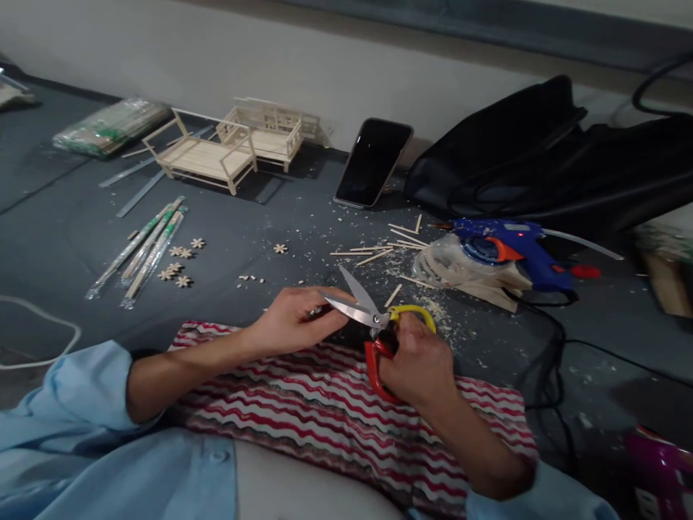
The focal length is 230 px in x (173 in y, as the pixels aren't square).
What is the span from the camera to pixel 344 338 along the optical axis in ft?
1.01

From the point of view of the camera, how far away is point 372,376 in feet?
0.79

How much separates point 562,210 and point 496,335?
249 mm

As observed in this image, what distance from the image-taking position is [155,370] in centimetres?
19.2

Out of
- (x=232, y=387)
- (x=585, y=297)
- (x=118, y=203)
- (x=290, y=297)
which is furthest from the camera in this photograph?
(x=585, y=297)

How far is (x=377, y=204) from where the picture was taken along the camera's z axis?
0.44m

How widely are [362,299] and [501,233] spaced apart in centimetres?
17.3

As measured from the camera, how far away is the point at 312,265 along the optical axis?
0.35 meters

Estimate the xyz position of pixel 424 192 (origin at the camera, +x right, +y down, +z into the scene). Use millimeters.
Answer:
(134, -160, 432)

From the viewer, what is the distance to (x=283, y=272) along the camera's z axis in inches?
13.21

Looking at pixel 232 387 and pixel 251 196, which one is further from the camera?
pixel 251 196

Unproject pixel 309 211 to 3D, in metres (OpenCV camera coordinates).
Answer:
(-0.068, -0.114, 0.402)

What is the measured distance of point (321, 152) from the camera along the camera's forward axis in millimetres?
486

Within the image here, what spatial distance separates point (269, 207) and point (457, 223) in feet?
0.96

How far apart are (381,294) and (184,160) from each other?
1.439 ft

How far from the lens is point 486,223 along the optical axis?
0.27m

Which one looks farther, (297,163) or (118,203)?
(297,163)

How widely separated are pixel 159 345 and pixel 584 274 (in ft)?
2.19

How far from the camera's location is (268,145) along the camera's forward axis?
41.0 cm

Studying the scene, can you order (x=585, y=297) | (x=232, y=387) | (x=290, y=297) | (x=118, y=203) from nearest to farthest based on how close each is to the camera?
(x=290, y=297) < (x=232, y=387) < (x=118, y=203) < (x=585, y=297)

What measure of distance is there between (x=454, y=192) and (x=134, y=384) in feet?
1.70

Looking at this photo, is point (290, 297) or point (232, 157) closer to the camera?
point (290, 297)

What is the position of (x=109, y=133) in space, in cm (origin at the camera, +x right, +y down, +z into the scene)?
(-44.5, -31.4, 36.4)
